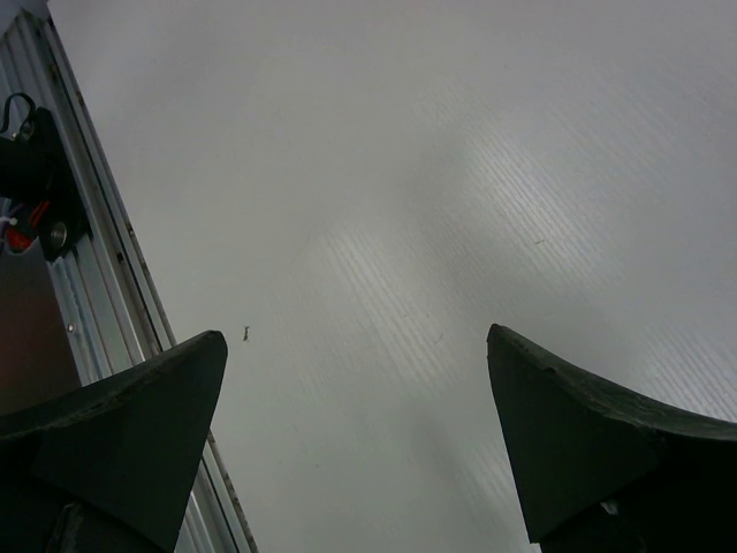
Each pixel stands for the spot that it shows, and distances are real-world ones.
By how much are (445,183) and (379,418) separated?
0.160 meters

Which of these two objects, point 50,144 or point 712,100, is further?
point 50,144

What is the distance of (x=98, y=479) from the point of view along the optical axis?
0.080 m

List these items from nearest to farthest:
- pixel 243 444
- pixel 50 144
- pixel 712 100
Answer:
1. pixel 712 100
2. pixel 243 444
3. pixel 50 144

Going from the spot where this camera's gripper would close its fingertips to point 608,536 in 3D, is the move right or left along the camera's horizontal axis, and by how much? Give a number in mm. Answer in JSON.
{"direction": "right", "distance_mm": 45}

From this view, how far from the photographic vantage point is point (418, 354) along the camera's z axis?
29.2 cm

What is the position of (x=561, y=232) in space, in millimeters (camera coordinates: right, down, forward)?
(110, -28, 263)

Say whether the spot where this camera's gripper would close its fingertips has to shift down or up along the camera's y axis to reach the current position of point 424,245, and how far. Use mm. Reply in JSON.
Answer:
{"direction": "up", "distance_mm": 42}

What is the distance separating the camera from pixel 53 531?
0.230 ft

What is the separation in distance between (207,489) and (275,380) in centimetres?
10.8

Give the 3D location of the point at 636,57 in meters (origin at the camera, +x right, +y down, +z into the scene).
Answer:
(0.152, -0.127, 0.257)

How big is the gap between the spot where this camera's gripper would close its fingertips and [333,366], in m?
0.177

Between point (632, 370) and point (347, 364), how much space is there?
0.568ft

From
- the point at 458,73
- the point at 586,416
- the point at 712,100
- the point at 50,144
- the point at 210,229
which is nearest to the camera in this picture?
the point at 586,416

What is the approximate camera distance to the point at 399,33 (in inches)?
13.15

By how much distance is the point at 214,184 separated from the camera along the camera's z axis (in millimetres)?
402

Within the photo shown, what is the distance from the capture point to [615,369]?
0.788 ft

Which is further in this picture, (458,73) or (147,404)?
(458,73)

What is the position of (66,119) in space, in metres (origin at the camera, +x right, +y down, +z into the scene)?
(-0.360, -0.190, 0.532)

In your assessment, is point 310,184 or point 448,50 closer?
point 448,50

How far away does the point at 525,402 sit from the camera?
4.41 inches

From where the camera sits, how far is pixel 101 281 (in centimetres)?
45.7

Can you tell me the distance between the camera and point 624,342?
24.0 centimetres

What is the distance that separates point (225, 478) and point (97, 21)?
21.18 inches

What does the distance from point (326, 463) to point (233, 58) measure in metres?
0.358

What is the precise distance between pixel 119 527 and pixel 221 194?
13.50 inches

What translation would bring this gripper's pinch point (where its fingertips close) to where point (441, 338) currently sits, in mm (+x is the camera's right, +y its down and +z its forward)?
(50, 17, 138)
